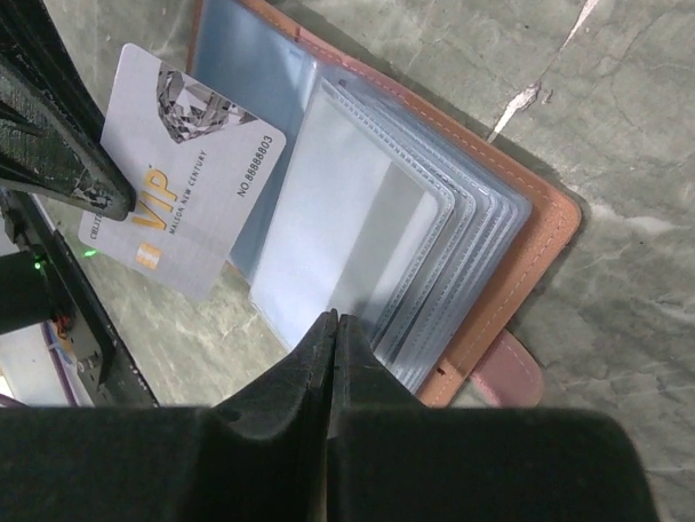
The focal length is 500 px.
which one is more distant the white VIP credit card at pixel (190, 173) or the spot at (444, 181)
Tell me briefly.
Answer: The more distant is the white VIP credit card at pixel (190, 173).
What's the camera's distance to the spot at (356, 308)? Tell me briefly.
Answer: Approximately 15 cm.
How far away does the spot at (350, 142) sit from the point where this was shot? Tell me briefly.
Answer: Around 14 cm.
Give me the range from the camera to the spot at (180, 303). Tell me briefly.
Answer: Somewhere near 28 cm.
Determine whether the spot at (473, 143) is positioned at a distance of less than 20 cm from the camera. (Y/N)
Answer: Y
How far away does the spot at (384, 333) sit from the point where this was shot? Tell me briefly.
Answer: Approximately 14 cm.
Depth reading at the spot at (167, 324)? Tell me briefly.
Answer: I'd estimate 31 cm.
